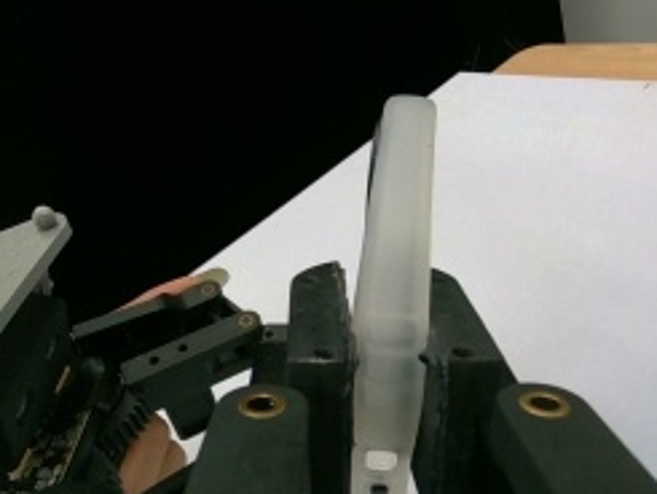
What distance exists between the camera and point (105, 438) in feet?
0.565

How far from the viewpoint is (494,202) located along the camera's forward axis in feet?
1.305

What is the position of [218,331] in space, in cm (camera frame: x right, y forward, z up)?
(-3.6, 19.2, -2.8)

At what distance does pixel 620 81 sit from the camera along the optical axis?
45.3 centimetres

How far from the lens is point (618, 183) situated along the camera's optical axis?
362 mm

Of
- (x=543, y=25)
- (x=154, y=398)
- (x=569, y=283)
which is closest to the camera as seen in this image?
(x=154, y=398)

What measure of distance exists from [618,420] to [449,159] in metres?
0.267

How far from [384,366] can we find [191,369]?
126mm

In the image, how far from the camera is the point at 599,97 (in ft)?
1.469

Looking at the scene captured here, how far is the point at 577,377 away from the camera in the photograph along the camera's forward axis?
0.265m

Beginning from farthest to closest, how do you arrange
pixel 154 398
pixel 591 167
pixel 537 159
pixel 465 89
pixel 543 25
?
pixel 543 25 → pixel 465 89 → pixel 537 159 → pixel 591 167 → pixel 154 398

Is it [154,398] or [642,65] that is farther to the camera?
[642,65]

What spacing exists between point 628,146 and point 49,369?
1.212 ft

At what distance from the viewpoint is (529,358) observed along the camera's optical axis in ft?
0.935

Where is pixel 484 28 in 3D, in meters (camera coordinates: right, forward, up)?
(0.385, 1.468, 0.538)

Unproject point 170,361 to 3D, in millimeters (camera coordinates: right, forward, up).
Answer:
(-50, 183, -36)

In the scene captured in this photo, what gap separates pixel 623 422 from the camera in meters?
0.239

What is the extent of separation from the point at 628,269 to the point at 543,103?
215 mm

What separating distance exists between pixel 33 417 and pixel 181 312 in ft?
0.193

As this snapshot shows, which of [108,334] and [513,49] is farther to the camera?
[513,49]

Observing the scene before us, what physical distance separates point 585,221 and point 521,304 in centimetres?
7.3

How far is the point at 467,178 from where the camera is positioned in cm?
43.5

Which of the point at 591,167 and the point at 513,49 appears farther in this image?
the point at 513,49
